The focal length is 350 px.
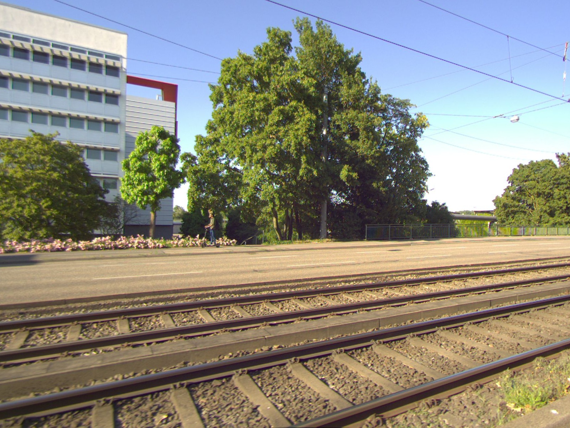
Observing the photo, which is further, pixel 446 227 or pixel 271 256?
pixel 446 227

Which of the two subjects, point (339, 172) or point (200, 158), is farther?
point (200, 158)

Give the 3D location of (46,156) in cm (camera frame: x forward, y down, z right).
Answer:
(2911, -434, -1874)

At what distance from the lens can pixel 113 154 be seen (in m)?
45.9

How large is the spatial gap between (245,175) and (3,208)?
18.3 meters

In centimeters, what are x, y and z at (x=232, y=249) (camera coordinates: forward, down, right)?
(1854, 179, -272)

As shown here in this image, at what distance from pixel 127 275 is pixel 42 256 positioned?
7.31m

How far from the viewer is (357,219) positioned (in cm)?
2745

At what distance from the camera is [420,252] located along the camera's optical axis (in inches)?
638

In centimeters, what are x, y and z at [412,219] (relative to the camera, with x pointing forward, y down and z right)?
(3292, 54, 1227)

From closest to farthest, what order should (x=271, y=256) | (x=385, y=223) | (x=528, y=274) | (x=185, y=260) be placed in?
1. (x=528, y=274)
2. (x=185, y=260)
3. (x=271, y=256)
4. (x=385, y=223)

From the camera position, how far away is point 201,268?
37.4 ft

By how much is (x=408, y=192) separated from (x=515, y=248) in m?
17.2

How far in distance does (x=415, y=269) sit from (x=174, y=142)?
16808mm

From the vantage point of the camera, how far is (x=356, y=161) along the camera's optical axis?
24.0 m

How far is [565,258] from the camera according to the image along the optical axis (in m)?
13.1

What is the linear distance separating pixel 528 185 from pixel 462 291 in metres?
56.2

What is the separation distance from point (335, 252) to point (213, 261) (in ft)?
20.3

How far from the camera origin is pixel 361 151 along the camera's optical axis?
78.6 ft

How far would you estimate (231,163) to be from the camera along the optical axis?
3173 cm

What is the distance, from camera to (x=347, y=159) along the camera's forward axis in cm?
2423

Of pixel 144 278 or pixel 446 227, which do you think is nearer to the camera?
pixel 144 278

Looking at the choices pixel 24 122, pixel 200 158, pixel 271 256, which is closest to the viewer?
pixel 271 256
